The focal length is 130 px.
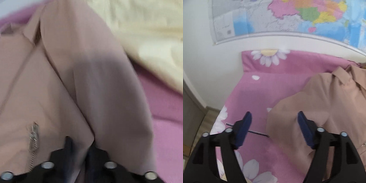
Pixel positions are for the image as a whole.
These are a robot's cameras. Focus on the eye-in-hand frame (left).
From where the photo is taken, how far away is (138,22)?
0.521 feet

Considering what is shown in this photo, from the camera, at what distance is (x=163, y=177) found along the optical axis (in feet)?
0.340

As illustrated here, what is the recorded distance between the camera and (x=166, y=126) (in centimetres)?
13.4

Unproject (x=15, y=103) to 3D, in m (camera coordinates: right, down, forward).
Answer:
(-0.105, 0.015, 0.162)

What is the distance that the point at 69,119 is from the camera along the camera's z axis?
4.99 inches

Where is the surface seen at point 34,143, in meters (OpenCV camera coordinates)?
(-0.063, 0.057, 0.128)

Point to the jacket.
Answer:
(2, 88)

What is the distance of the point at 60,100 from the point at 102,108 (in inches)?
2.09

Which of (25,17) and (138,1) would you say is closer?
(138,1)

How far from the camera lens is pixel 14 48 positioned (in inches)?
9.71

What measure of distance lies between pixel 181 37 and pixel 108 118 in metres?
0.146

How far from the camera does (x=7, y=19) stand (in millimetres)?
332

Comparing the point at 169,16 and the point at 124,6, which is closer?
the point at 169,16

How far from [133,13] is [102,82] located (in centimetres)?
13.2

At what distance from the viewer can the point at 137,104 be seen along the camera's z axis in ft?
0.355

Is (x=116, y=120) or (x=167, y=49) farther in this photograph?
(x=167, y=49)

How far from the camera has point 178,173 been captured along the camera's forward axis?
4.01 inches

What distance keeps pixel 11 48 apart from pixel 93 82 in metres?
0.239

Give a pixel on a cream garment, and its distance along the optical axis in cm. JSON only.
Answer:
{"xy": [164, 23], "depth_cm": 14.8}
